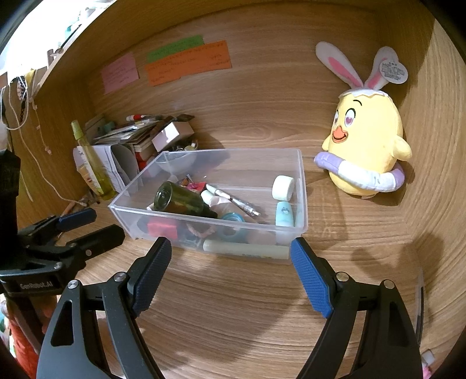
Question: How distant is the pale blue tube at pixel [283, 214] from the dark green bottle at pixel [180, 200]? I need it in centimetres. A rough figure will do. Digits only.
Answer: 14

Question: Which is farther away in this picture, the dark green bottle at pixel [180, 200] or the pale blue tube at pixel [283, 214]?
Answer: pale blue tube

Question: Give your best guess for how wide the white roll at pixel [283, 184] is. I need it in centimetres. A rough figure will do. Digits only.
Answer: 3

